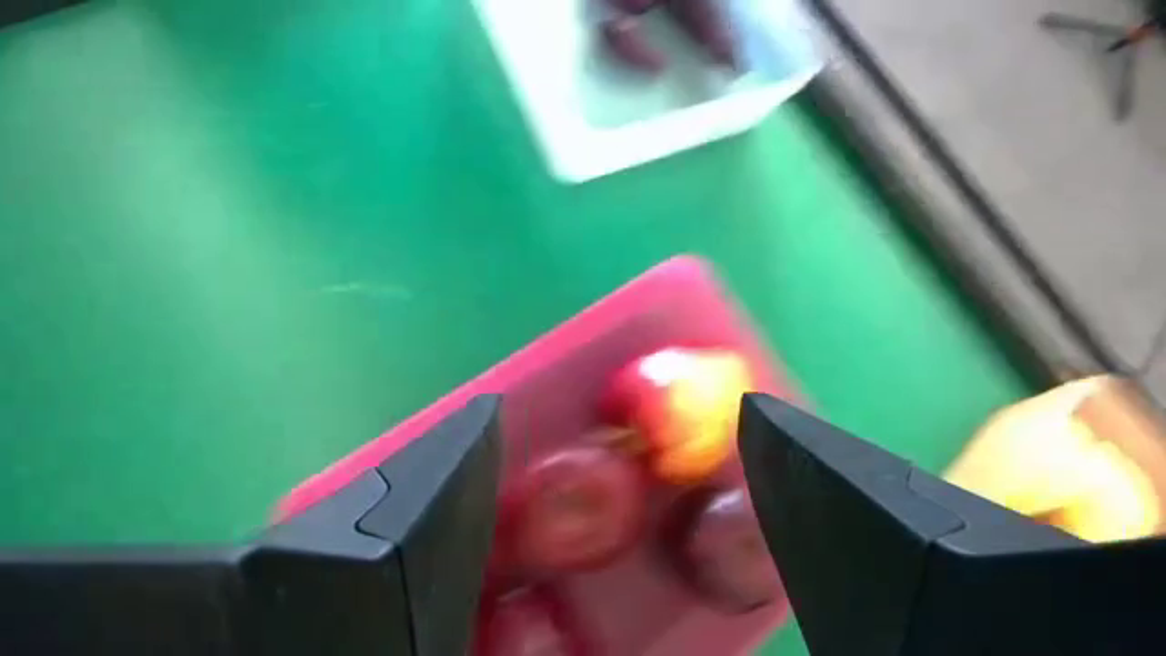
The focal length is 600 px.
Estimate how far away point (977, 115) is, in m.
1.808
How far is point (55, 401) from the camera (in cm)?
32.0
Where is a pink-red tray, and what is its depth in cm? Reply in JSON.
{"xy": [669, 310], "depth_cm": 36.6}
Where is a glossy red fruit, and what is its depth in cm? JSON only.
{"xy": [576, 507], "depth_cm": 28.6}
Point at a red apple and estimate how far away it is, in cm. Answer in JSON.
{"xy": [675, 392], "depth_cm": 31.5}
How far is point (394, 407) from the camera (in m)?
0.353
